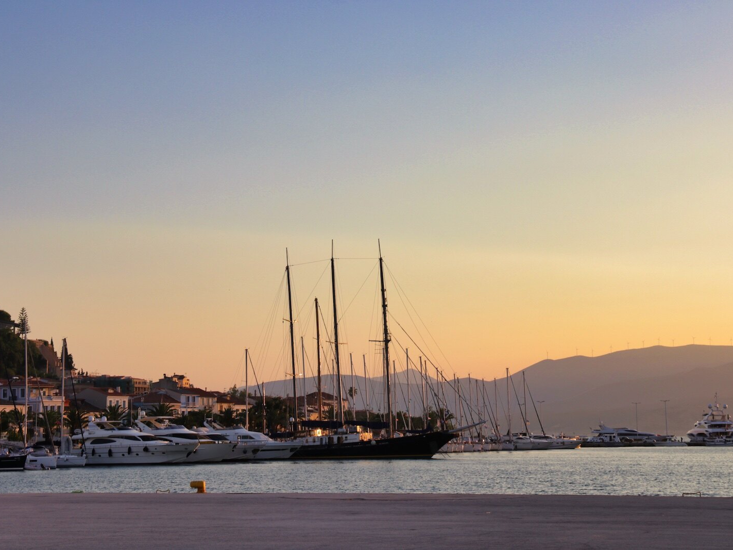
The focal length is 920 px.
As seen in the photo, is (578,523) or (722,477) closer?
(578,523)

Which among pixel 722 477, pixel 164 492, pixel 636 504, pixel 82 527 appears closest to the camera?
pixel 82 527

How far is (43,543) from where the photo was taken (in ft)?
44.6

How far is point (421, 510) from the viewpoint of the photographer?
60.3ft

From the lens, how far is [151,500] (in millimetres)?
21366

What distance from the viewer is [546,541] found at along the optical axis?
1349cm

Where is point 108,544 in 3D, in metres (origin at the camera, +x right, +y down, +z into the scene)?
(-3.75, 3.92, 13.46)

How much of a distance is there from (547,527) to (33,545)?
805 cm

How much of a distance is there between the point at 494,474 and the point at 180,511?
57.9 metres

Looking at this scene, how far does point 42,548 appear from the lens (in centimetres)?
1308

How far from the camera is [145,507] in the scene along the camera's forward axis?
63.5 ft

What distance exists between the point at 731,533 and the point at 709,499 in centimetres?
589

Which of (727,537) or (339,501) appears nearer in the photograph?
(727,537)

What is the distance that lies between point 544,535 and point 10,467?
6921cm

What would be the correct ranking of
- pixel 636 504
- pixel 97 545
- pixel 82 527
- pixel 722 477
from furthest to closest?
pixel 722 477 > pixel 636 504 > pixel 82 527 > pixel 97 545

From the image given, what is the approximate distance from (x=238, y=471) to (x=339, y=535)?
64577 millimetres

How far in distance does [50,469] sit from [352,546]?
73186 mm

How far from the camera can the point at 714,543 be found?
13.1 metres

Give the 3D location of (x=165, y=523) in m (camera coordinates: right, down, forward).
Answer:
(-3.56, 4.40, 16.39)

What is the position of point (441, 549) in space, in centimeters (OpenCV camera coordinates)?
(104, 384, 1286)

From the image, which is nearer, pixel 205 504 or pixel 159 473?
pixel 205 504

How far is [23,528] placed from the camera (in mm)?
15636

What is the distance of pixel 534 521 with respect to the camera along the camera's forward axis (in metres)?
16.2
